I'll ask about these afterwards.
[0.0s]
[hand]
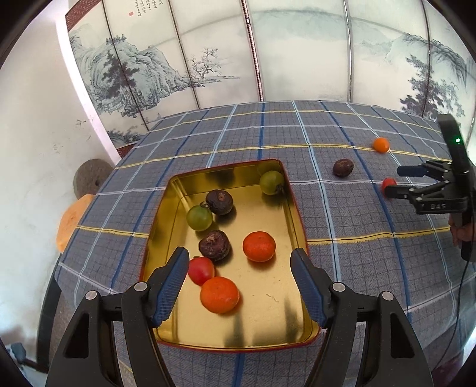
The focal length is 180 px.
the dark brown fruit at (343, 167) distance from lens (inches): 10
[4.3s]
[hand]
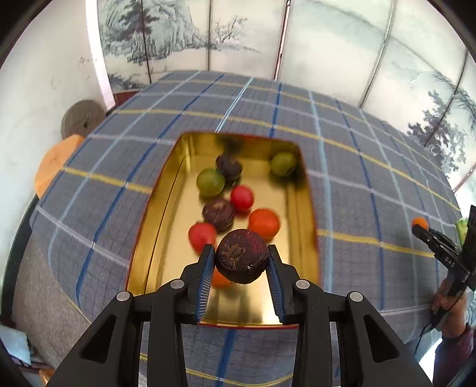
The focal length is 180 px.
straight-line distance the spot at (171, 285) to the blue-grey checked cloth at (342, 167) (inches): 13
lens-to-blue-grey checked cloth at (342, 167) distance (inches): 12
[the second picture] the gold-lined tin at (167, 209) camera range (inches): 9
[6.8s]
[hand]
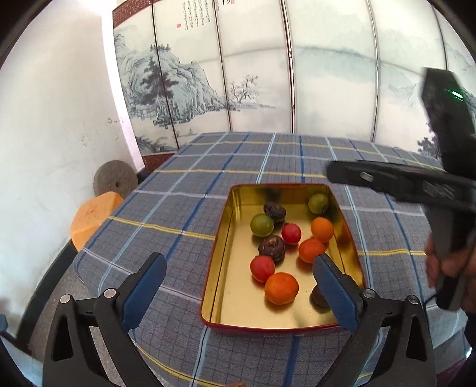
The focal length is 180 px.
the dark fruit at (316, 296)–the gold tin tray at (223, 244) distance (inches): 6
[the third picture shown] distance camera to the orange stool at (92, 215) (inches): 26
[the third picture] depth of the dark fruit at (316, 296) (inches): 7
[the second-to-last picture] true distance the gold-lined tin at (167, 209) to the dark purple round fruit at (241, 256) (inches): 6
